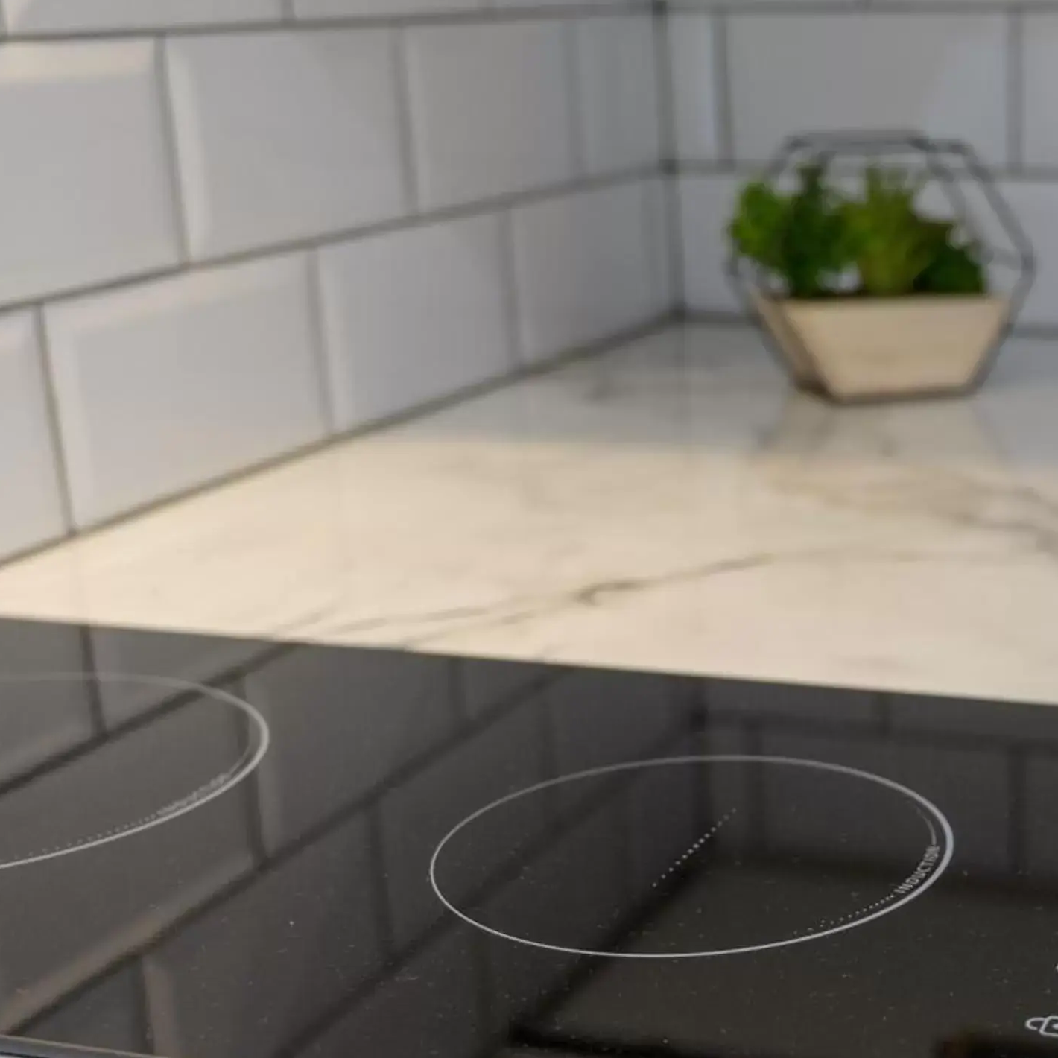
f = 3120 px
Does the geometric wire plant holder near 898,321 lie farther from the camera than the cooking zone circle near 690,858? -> yes
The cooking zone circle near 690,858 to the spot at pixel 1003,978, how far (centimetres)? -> roughly 13.6 cm
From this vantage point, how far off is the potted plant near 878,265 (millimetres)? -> roughly 1685 mm
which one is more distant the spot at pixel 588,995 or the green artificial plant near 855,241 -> the green artificial plant near 855,241
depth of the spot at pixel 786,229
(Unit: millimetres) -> roughly 1689 mm
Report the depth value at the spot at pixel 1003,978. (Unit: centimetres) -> roughly 104.9 cm
